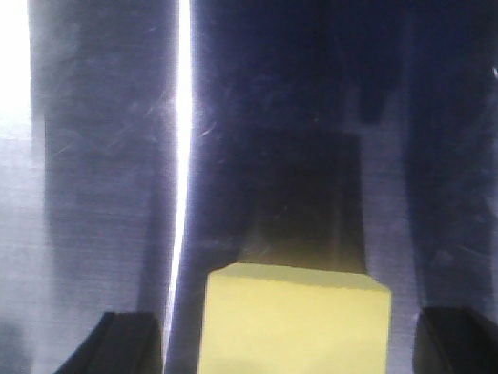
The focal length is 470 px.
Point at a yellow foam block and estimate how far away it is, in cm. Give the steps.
Position in the image: (293, 355)
Opposite edges: (200, 359), (384, 372)
Size in pixels = sqrt((384 - 200)^2 + (372 - 359)^2) = 184 px
Physical size ≈ 5.3 cm
Depth = focal length * physical size / size in pixels = 470 * 5.3 / 184 = 13.5 cm
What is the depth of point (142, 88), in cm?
21.0
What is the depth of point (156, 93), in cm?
21.0
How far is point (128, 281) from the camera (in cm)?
20.0
